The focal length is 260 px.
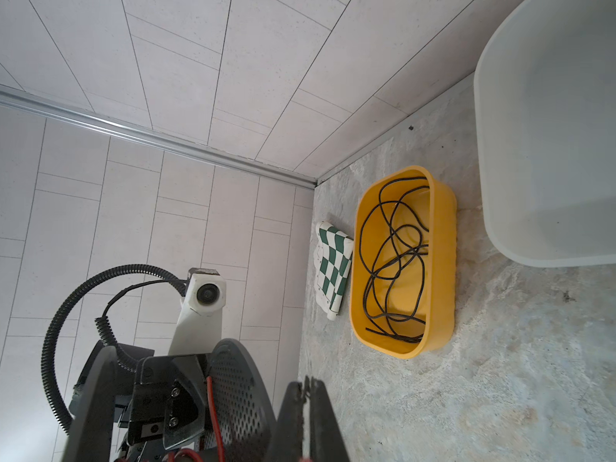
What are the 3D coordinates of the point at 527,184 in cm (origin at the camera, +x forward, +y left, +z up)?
(28.4, -23.7, 4.6)

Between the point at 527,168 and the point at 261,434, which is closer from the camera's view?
the point at 261,434

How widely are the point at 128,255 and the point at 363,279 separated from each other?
0.593 meters

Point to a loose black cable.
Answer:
(413, 252)

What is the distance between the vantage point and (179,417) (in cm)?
20.9

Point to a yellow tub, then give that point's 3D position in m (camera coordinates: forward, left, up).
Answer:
(444,256), at (0.324, -0.171, -0.032)

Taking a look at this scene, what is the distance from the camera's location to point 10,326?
1.835ft

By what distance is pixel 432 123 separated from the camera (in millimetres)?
430

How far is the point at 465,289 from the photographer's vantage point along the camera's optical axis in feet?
1.080

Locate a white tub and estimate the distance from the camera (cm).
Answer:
(592,139), 24.8 cm

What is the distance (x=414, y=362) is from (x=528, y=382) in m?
0.146

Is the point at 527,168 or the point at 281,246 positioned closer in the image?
the point at 527,168

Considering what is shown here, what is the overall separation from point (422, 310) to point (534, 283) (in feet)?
0.464

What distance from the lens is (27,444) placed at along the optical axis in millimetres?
543

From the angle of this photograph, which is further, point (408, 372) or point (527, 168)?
point (408, 372)

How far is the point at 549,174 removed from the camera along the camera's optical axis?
10.72 inches

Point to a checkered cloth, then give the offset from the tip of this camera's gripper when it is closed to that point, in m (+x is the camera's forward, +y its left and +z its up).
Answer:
[334, 268], offset (0.523, -0.063, -0.029)

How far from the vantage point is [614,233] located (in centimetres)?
22.2

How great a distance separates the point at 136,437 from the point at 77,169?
664 mm

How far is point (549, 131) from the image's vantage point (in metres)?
0.279

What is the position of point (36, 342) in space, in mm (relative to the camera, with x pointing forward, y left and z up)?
(571, 616, -236)
